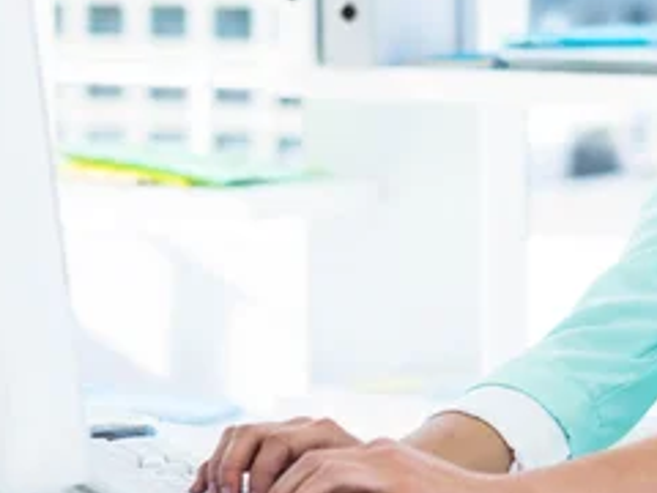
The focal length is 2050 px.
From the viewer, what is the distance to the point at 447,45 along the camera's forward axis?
256cm

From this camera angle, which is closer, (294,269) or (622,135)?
(294,269)

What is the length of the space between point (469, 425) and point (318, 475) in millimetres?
271

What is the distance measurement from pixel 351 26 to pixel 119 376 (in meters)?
0.80

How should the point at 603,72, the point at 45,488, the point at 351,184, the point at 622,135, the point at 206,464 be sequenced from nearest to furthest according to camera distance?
the point at 45,488
the point at 206,464
the point at 603,72
the point at 351,184
the point at 622,135

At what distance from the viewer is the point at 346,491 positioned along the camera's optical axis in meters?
1.16

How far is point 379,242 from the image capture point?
9.01 feet

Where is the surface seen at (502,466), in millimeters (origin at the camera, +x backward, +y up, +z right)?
(-1413, -151, 119)

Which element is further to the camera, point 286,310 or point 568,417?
point 286,310

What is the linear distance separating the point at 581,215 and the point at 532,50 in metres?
0.49

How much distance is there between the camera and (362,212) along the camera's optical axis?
9.01 feet

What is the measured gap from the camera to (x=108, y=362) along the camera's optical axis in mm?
3005

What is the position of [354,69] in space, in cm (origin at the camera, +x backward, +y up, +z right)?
(-240, 21, 3)

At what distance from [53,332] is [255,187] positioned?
1.46m

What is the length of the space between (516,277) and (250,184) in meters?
0.37

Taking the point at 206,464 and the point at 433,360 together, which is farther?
the point at 433,360

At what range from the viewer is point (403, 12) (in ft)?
8.09

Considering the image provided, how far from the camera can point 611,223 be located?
108 inches

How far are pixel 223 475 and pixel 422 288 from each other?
148cm

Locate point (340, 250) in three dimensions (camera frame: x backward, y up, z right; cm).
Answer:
(-277, -1, 2)

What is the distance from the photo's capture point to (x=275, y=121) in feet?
16.3

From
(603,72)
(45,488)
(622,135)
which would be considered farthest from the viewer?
(622,135)

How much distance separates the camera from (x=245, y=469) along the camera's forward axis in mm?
1255
